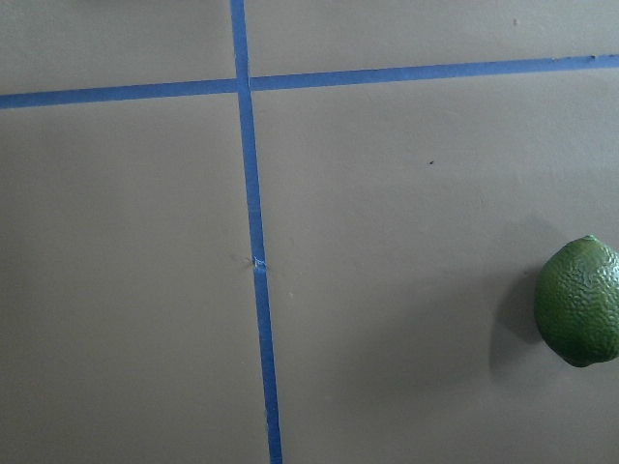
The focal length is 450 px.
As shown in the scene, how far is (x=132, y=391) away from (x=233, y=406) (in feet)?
0.256

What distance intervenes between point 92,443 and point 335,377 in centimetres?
19.4

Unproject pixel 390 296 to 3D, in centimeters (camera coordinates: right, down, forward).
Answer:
(6.2, 4.8, 34.7)

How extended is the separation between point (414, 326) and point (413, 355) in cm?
2.3

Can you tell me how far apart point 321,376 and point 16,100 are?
304mm

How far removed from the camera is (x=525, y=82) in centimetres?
33.8

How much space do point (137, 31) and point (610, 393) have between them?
1.509 feet

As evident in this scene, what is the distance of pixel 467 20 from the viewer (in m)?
0.333

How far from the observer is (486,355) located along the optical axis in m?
0.354

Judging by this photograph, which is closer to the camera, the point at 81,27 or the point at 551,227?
the point at 81,27

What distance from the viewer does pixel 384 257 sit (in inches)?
13.56

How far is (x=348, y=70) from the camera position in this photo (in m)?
0.332

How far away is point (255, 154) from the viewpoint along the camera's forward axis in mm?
334

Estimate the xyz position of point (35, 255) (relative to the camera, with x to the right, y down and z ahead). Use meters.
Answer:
(-0.204, 0.016, 0.333)

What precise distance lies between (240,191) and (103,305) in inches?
5.26

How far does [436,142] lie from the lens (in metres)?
0.339

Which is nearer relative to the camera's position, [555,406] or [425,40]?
[425,40]

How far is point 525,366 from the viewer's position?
35.6cm

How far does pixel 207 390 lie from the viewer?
34.6cm

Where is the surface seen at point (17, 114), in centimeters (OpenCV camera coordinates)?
(-21.2, -8.7, 32.4)

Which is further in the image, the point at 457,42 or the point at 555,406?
the point at 555,406
